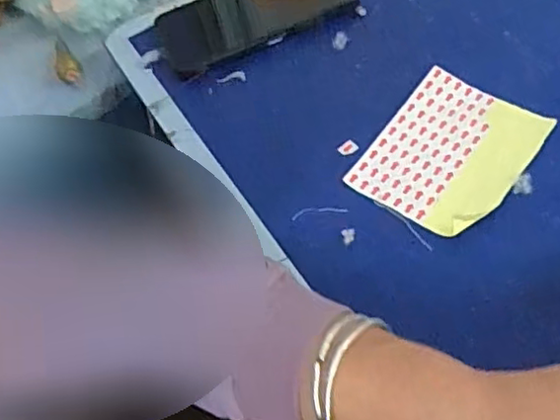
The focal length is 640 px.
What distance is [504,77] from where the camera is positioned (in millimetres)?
468

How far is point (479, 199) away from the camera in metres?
0.405

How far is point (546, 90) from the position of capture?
1.502 feet

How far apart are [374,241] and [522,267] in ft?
0.306

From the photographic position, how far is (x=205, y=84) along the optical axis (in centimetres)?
51.0

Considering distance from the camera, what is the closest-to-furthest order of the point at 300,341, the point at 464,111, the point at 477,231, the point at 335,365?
the point at 335,365 → the point at 300,341 → the point at 477,231 → the point at 464,111

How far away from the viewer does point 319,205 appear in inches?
17.13

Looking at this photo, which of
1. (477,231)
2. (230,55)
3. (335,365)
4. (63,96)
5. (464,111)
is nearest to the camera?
(335,365)

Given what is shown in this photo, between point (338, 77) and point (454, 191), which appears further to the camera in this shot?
point (338, 77)

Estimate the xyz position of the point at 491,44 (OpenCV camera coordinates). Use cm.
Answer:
(16.9, -13.2, 49.4)

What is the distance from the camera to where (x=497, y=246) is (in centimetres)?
39.3

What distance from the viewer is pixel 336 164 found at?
0.451 meters

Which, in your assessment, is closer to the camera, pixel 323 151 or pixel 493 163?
pixel 493 163

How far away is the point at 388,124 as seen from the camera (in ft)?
1.498

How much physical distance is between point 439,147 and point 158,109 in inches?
8.56

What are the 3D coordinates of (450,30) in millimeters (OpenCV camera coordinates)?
(142, -149, 514)

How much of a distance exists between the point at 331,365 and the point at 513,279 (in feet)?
0.470

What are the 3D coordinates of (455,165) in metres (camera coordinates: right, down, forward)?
(0.122, -0.031, 0.432)

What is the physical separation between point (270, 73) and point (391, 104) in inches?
4.14

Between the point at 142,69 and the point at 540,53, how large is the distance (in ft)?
1.050

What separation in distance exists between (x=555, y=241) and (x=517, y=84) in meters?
0.134

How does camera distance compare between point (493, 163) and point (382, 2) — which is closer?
point (493, 163)

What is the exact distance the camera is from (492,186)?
16.06 inches
